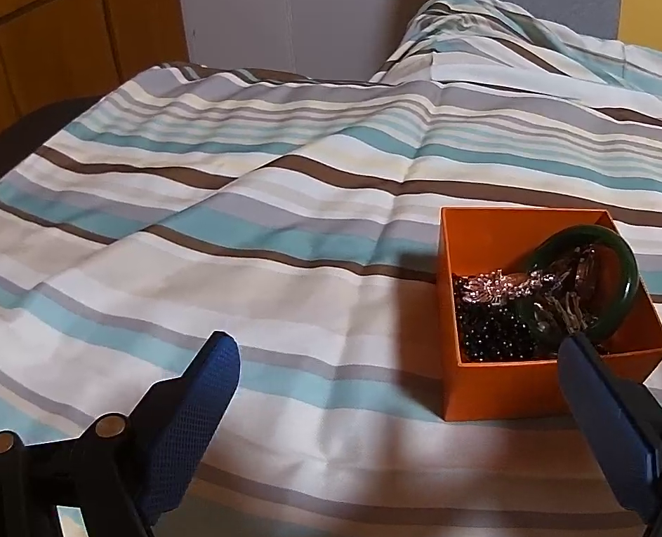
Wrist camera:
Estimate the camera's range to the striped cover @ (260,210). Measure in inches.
12.3
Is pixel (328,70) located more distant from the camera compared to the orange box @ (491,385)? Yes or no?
Yes
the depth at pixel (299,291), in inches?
10.5
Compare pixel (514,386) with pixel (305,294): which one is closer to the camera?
pixel (514,386)
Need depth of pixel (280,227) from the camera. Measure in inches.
12.1
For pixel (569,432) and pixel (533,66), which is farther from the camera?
pixel (533,66)
